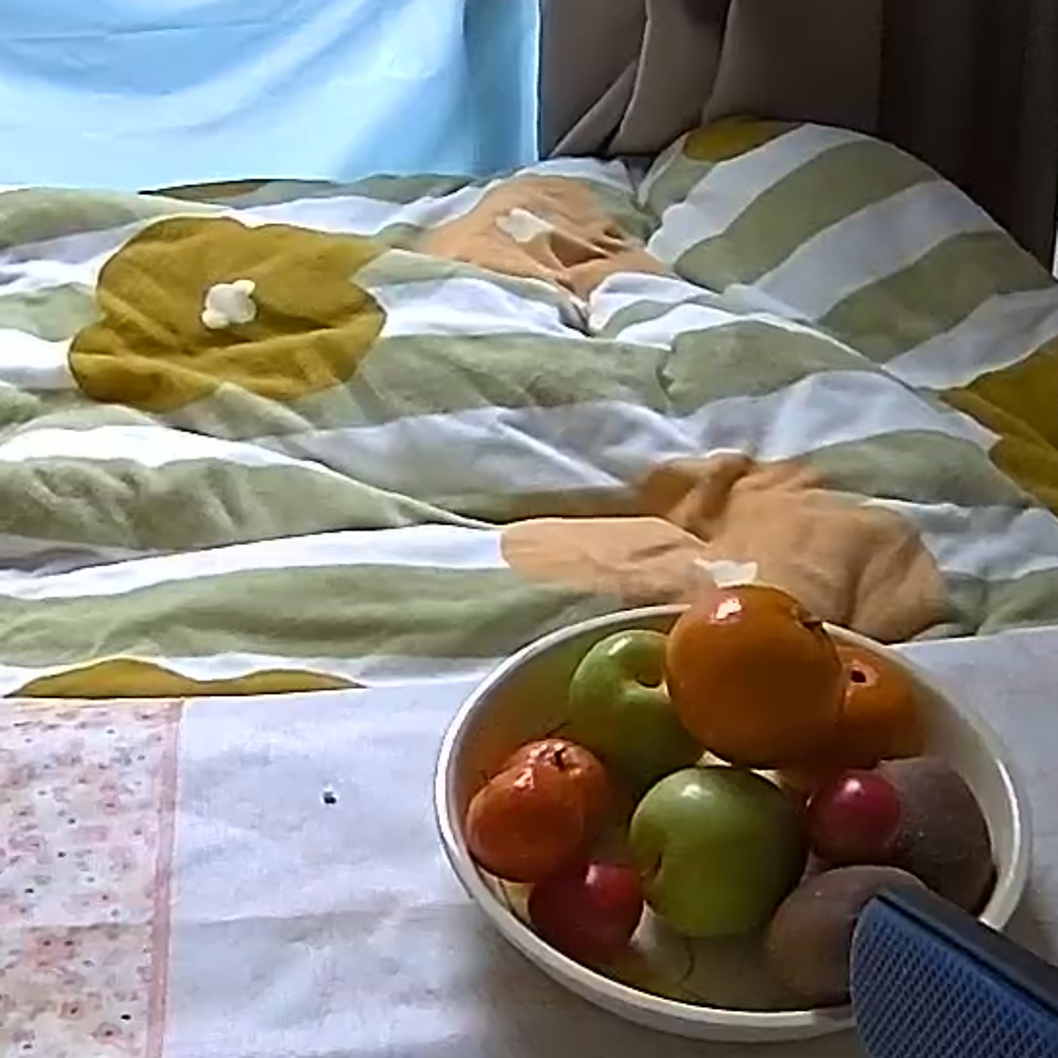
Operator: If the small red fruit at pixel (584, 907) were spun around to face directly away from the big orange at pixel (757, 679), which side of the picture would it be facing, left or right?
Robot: left
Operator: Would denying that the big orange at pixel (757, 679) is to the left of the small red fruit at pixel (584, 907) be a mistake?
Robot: no
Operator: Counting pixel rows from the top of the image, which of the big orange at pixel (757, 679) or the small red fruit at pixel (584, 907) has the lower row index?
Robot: the big orange
